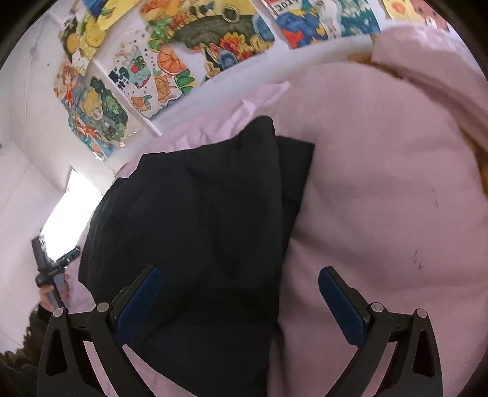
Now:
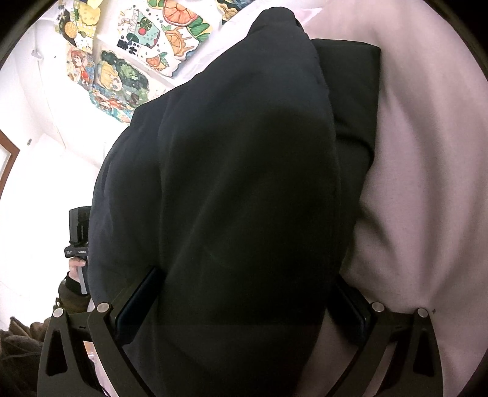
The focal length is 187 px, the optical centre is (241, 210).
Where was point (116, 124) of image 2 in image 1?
[86, 151]
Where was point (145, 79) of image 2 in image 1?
[126, 115]
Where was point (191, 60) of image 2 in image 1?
[171, 107]
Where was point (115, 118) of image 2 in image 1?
[87, 145]
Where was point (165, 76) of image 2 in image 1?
[144, 117]
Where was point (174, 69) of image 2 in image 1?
[154, 112]
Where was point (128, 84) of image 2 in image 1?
[108, 116]
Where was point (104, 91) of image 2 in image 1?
[84, 116]
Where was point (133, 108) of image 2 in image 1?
[107, 141]
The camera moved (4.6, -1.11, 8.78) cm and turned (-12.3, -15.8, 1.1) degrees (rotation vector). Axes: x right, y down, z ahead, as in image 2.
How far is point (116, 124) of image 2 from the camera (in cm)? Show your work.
Match in image 1: (86, 151)
Lens distortion: too large to triangulate
Depth by eye ≈ 84.9 cm
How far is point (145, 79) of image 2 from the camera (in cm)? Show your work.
Match in image 1: (126, 115)
Lens distortion: too large to triangulate
Depth by eye ≈ 49.6 cm
